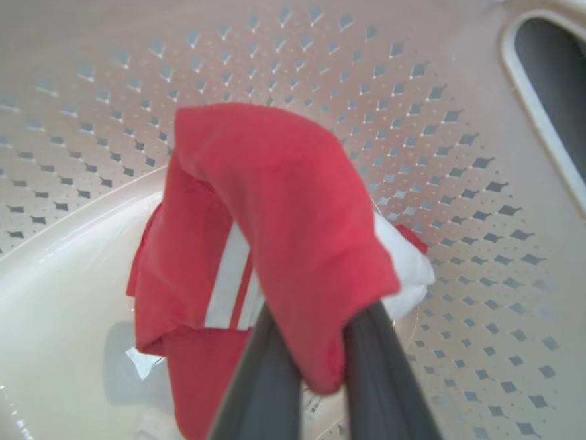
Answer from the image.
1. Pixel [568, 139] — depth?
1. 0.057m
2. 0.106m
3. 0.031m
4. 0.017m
2. 0.106m
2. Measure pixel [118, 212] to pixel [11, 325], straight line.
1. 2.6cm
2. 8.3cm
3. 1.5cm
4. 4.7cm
2. 8.3cm
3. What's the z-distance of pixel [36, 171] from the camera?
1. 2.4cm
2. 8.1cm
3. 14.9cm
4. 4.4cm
3. 14.9cm
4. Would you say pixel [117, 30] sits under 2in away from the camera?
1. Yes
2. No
2. No
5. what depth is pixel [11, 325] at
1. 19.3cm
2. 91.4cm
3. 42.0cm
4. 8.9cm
1. 19.3cm
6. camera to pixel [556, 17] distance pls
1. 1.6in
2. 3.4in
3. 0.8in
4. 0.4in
2. 3.4in
